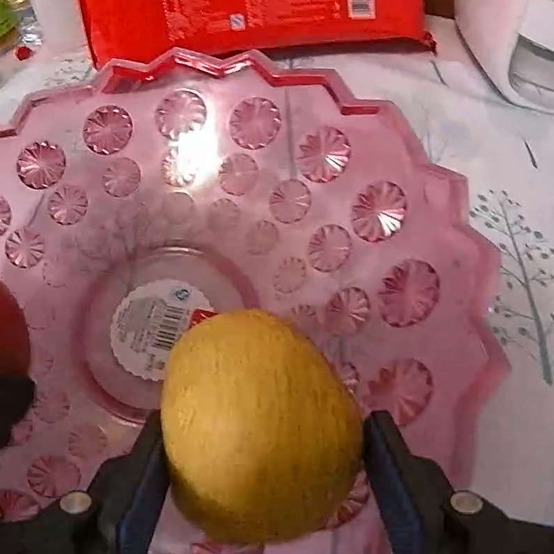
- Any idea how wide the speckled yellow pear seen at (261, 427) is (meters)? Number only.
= 0.048
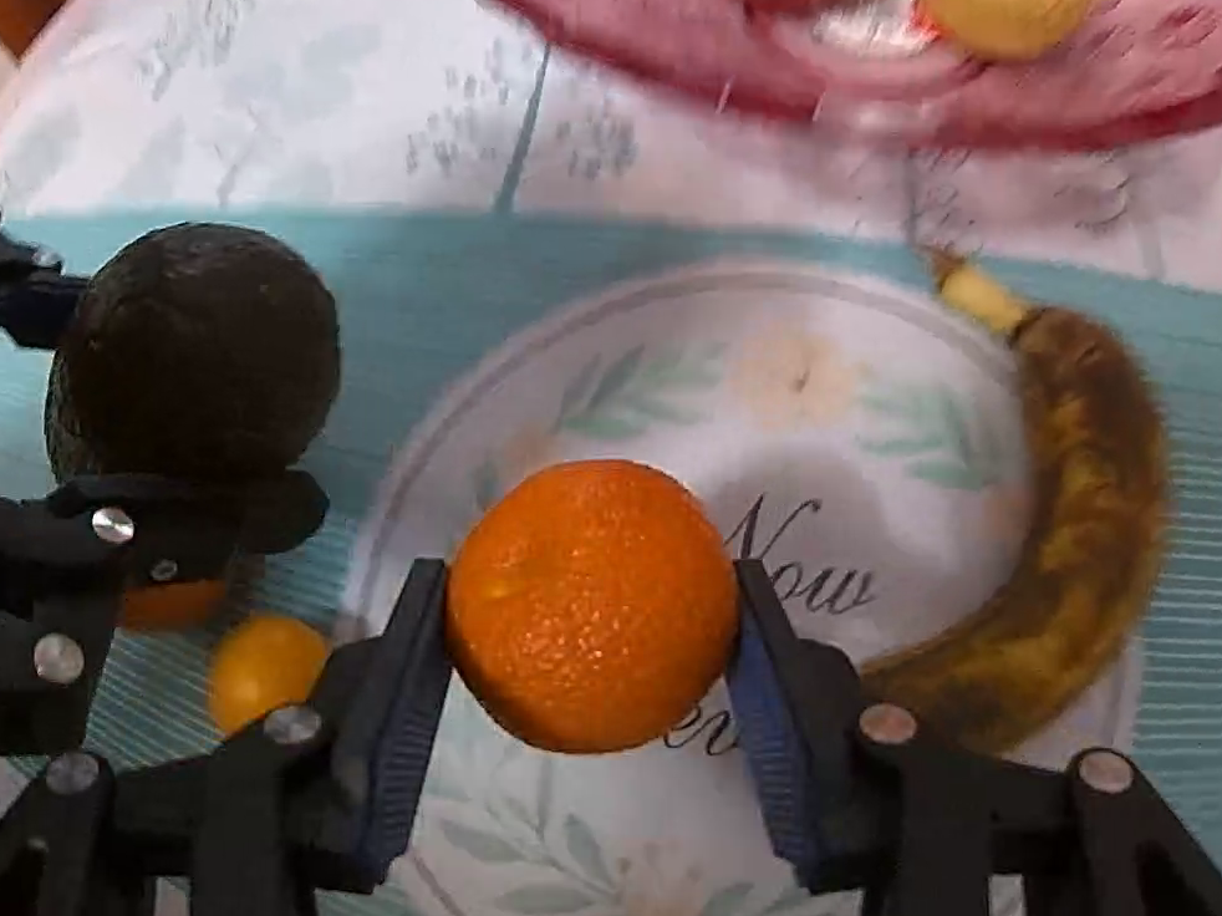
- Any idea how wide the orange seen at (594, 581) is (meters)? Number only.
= 0.041
